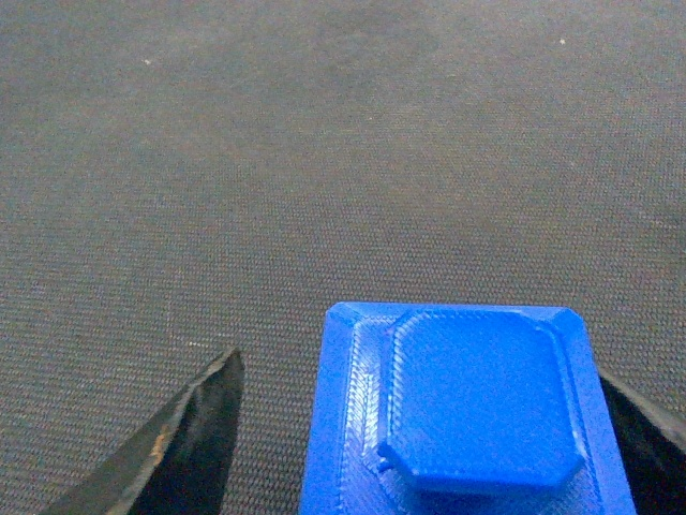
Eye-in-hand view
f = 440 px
Who is nearer to the camera, the surface at 140,339 or the surface at 31,121? -> The surface at 140,339
Out of the surface at 501,43 and the surface at 376,403, which is closer in? -> The surface at 376,403
Depth check: is the surface at 654,341 in front of the surface at 517,195 from the camera's point of view? (Y/N) -> Y
How far from the camera would you say the surface at 504,416 is in millimeters? -> 63 millimeters
Tell me how far it is between the surface at 31,121 and the surface at 517,195. Report lengths in millimeters. -> 297 millimeters
